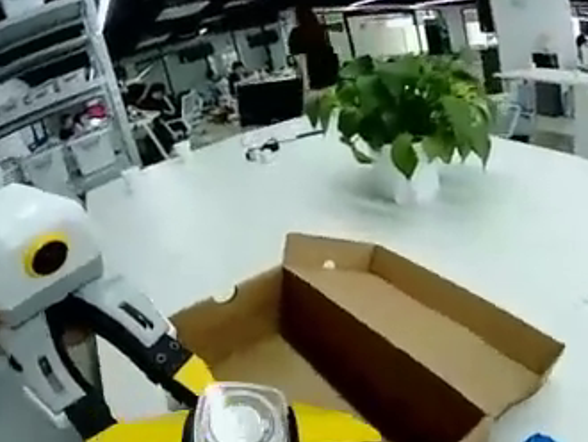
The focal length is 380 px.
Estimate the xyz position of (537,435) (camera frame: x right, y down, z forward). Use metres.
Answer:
(0.204, 0.163, 0.218)

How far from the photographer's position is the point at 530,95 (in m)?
3.55

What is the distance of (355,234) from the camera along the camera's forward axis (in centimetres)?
65.9

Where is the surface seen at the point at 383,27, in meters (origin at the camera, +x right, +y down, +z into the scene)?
(1.623, -3.293, 5.702)

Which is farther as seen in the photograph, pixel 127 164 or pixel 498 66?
pixel 498 66

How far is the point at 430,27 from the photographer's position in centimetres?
551.8

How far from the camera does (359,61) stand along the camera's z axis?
26.48 inches

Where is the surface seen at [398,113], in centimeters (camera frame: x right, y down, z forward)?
(18.5, -18.8, 62.1)

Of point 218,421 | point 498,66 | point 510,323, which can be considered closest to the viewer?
point 218,421

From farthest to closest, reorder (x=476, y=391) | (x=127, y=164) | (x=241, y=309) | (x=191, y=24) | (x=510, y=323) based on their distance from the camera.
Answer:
(x=191, y=24)
(x=127, y=164)
(x=241, y=309)
(x=510, y=323)
(x=476, y=391)

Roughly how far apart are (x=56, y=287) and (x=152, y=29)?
263.08 inches

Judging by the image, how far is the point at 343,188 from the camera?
874 mm

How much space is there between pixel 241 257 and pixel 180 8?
5859 mm

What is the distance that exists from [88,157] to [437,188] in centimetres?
203.5

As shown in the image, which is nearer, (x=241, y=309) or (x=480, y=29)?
(x=241, y=309)

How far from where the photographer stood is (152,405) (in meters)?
0.37

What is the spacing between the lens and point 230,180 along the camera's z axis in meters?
1.11

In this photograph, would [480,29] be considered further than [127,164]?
Yes

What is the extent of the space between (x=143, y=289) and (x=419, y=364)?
508mm

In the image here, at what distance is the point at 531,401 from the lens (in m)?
0.28

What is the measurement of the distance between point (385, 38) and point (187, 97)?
345.8 centimetres

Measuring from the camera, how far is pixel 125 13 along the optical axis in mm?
4640

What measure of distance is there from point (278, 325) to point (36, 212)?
34.2 cm
